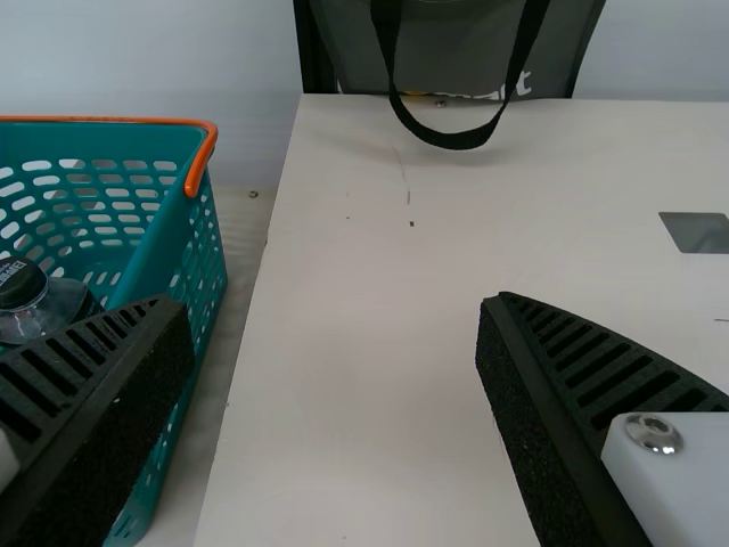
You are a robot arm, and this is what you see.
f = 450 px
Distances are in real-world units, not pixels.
<question>So how far is pixel [508, 40] from pixel [409, 490]?</question>
<answer>Approximately 37.1 cm.</answer>
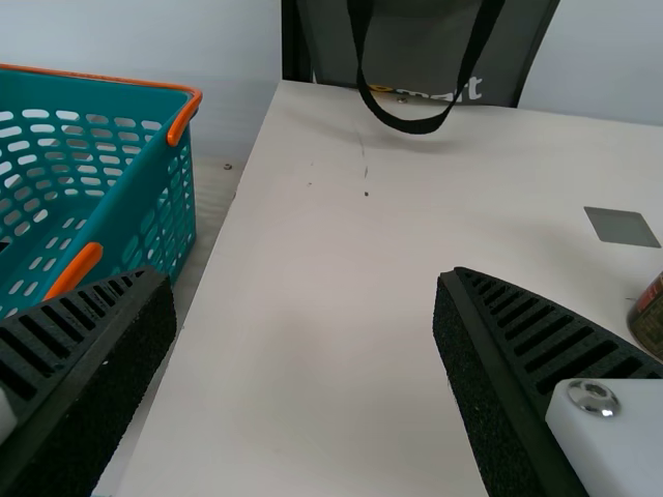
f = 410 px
<question>So how far is pixel [326, 150] from pixel [190, 66]?</question>
<answer>Approximately 44.1 cm.</answer>
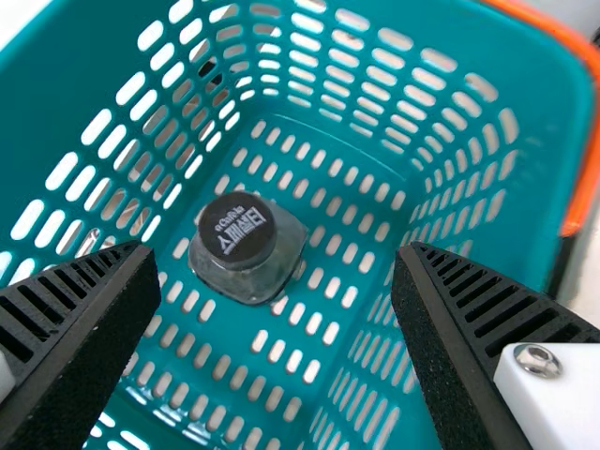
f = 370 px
<question>So how far is pixel [553, 367] from pixel [116, 170]?</question>
<answer>Approximately 27.0 cm.</answer>
